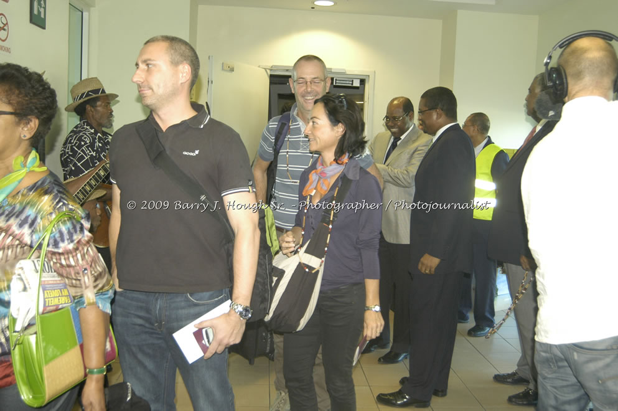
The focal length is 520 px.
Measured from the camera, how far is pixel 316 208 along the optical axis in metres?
2.28

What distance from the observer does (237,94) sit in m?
5.72

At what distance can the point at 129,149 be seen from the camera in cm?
172

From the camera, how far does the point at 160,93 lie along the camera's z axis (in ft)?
5.53

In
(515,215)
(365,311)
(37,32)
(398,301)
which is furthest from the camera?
(398,301)

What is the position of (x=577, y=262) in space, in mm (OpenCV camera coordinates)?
(763, 162, 1484)

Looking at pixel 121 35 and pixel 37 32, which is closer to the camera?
pixel 37 32

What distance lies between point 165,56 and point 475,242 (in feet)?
12.6

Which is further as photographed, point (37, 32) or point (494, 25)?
point (494, 25)

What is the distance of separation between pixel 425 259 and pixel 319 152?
0.90 metres

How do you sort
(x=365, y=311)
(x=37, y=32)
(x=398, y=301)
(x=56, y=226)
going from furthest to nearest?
(x=398, y=301), (x=37, y=32), (x=365, y=311), (x=56, y=226)

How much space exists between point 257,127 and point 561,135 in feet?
16.0

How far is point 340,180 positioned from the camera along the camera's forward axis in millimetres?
2266

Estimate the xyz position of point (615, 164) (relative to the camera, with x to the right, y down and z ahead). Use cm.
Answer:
(84, -11, 144)

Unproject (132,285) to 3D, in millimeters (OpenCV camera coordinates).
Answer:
(-569, 258, 1686)

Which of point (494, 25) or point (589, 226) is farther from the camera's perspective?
point (494, 25)

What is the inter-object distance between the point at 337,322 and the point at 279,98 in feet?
16.8

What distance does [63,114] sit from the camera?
400cm

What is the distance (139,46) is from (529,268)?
4.37m

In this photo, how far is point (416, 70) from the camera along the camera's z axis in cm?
661

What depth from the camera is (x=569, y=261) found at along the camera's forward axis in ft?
4.91

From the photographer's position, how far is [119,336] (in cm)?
179

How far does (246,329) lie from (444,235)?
1444 mm
